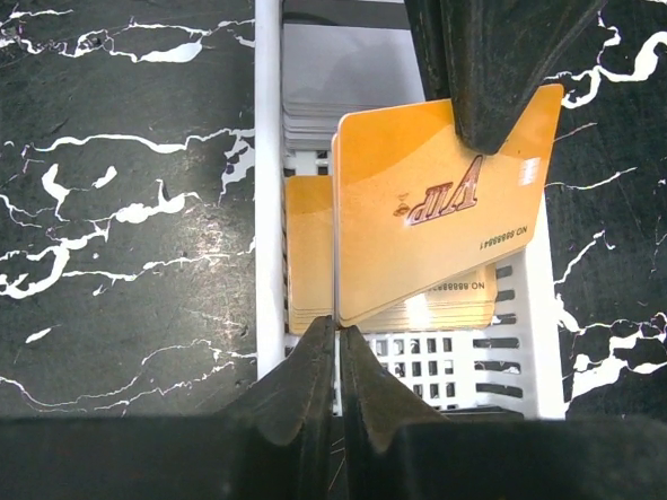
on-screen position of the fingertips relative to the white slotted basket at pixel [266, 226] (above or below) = Below
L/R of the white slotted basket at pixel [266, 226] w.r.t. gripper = Left
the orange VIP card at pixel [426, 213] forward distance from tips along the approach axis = 16 mm
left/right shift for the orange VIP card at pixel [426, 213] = 25 mm to the right
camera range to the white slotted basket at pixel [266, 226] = 169 mm
